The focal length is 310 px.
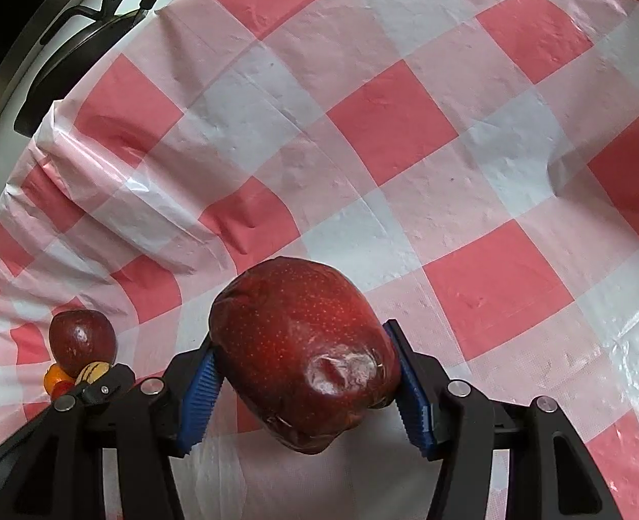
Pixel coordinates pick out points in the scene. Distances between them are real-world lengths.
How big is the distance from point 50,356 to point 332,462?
353 mm

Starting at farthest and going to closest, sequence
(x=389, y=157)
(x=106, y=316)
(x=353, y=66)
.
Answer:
1. (x=106, y=316)
2. (x=389, y=157)
3. (x=353, y=66)

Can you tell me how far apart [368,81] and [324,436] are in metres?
0.17

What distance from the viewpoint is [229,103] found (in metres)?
0.15

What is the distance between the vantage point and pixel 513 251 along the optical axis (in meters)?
0.13

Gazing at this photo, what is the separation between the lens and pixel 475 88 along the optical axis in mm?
138

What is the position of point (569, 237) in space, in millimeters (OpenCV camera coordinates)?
(121, -9, 116)

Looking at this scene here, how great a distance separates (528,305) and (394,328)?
63 mm

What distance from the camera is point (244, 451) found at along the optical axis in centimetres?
12.9

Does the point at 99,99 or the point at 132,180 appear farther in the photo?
the point at 132,180

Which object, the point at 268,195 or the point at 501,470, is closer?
the point at 501,470

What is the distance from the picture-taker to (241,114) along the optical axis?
153 mm

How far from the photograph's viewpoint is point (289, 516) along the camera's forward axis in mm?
99

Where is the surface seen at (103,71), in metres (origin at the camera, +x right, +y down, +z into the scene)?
(-0.119, -0.104, 0.120)

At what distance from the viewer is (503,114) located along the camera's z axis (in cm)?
13.6

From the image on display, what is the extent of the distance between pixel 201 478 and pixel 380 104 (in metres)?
0.23

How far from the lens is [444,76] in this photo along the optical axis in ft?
0.47

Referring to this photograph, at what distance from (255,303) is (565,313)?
12.2 centimetres

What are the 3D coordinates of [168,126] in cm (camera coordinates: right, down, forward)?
(-8.3, -7.3, 14.8)

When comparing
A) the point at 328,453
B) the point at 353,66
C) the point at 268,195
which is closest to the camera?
the point at 328,453

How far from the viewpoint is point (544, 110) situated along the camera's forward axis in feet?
0.40

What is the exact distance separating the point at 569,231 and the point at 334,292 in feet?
0.40
